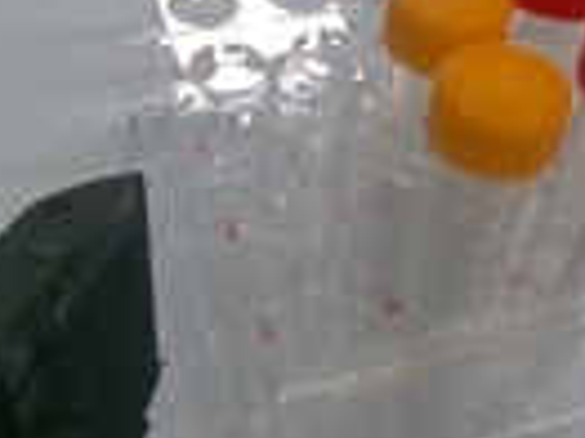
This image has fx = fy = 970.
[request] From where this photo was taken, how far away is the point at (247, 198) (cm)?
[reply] Somewhere near 19.7 centimetres.
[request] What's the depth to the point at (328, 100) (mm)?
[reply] The camera is 218 millimetres from the point at (328, 100).
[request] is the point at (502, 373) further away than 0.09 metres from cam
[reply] yes
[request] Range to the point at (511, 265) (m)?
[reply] Close to 0.177 metres.
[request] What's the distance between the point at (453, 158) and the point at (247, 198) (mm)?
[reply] Around 56 millimetres.
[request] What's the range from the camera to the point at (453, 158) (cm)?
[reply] 15.2 centimetres, roughly.
